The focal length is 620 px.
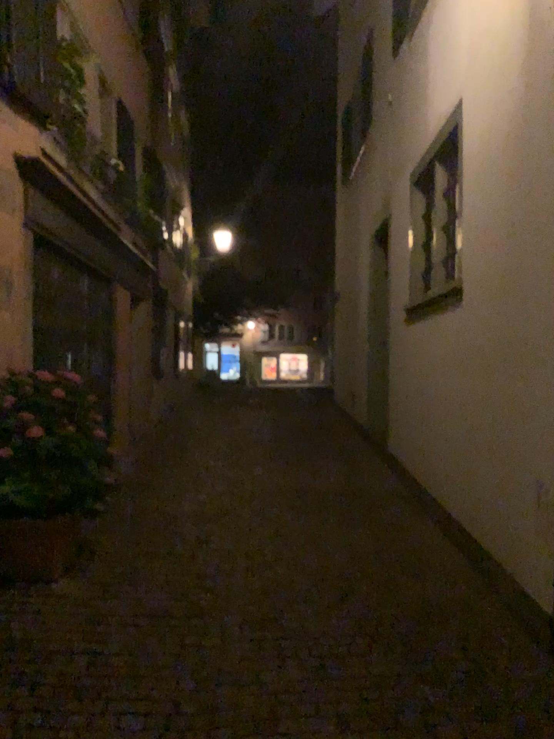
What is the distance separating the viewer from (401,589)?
3.66m

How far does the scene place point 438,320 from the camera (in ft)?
16.4

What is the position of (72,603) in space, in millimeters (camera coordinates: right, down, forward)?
(-1136, 1349, 3473)

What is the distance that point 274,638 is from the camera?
3143 millimetres

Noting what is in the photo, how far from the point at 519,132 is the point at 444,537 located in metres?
2.73

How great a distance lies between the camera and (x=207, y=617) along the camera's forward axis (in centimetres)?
336

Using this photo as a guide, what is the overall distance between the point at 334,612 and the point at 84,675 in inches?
52.5

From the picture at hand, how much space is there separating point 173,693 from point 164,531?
2103mm

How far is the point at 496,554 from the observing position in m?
3.63

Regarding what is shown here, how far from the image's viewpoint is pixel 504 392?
3.49 m

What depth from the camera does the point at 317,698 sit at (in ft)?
8.63

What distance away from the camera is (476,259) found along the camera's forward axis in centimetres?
401

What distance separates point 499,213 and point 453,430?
1630 mm

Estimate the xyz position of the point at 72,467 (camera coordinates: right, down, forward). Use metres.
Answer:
(-1.28, 0.67, 3.93)

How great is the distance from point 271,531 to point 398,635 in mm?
1790

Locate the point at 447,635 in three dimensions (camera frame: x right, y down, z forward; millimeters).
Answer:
(851, 1359, 3092)

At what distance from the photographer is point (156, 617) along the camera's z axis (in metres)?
3.35
